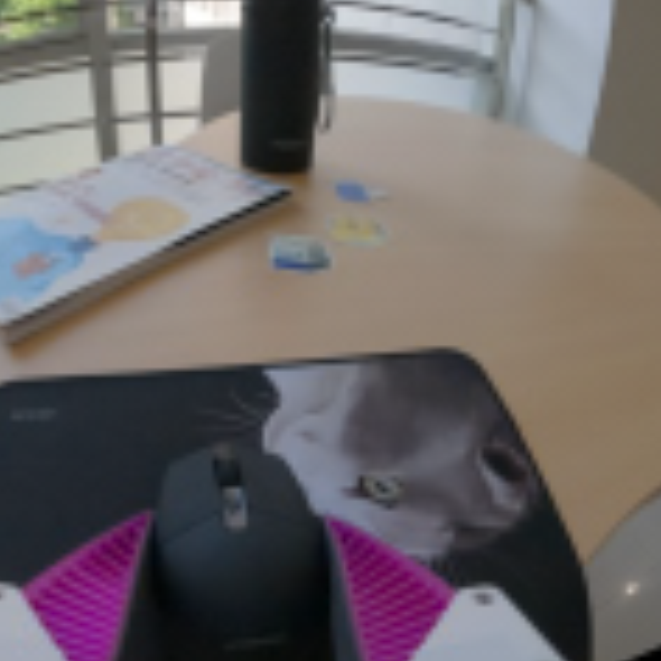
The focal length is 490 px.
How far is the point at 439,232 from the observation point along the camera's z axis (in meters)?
0.440

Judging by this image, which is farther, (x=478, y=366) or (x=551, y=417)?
(x=478, y=366)

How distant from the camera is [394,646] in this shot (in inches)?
3.38

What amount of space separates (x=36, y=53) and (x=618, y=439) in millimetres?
1742

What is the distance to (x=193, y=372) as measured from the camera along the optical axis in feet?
0.872

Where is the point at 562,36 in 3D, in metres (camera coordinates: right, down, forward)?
(0.920, -1.058, 1.394)

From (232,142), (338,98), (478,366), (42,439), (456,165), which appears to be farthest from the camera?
(338,98)

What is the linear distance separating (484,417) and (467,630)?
190 millimetres

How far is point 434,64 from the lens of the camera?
5.621 feet

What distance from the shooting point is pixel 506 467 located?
24.4 cm

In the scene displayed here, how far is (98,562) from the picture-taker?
4.22 inches

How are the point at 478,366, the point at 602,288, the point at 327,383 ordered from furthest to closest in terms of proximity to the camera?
the point at 602,288
the point at 478,366
the point at 327,383

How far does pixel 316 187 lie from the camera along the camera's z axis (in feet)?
1.587

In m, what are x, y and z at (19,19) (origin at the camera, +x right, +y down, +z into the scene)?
(-0.931, -1.027, 1.092)

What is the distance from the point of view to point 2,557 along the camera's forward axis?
16.2 cm

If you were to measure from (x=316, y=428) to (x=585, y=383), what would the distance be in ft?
0.649

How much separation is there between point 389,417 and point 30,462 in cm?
18.8

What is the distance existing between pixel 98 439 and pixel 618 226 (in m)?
0.634

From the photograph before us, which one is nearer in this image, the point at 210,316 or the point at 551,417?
the point at 551,417

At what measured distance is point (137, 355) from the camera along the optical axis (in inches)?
10.69

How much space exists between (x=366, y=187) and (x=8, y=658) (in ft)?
1.628

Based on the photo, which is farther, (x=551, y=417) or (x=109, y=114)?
(x=109, y=114)

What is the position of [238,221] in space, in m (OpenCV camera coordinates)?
(-0.075, -0.092, 0.399)
